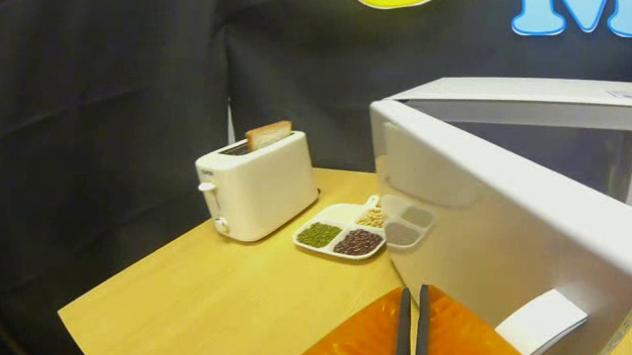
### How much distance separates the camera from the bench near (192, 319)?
39.1 centimetres, roughly.

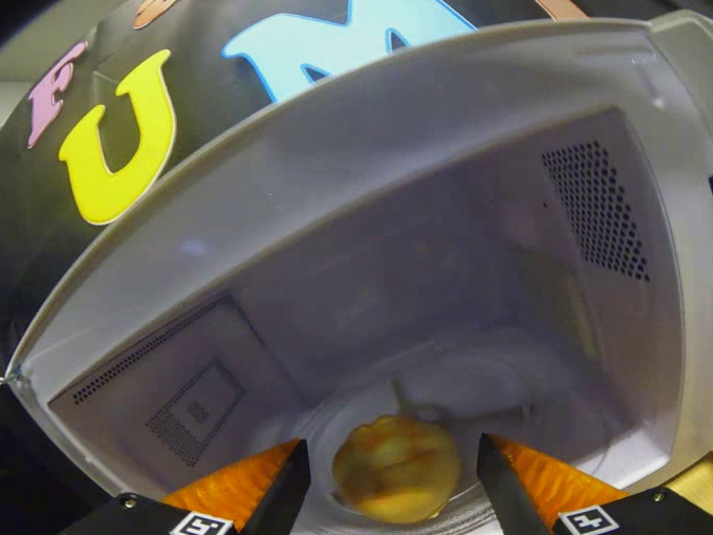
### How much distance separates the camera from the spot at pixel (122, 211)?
45.9 centimetres, roughly.

